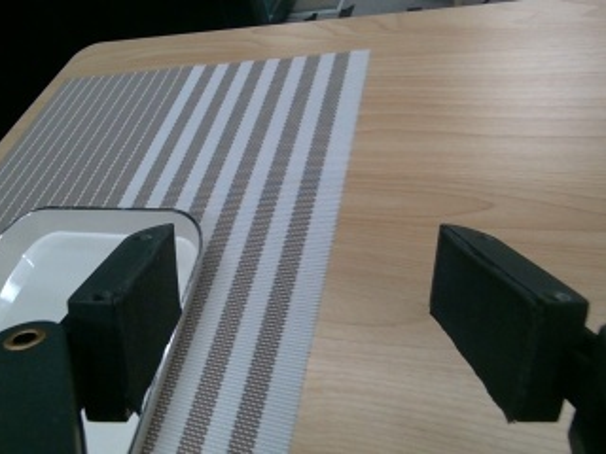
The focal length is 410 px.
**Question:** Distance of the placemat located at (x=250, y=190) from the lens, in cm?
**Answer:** 25.3 cm

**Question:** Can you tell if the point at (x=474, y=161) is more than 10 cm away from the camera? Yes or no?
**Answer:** yes

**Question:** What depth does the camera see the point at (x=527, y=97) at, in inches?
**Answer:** 9.9 in

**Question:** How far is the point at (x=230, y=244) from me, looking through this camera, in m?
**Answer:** 0.232 m

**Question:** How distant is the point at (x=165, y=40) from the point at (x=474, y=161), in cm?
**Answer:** 31.3 cm

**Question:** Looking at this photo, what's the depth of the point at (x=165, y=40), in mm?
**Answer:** 390 mm

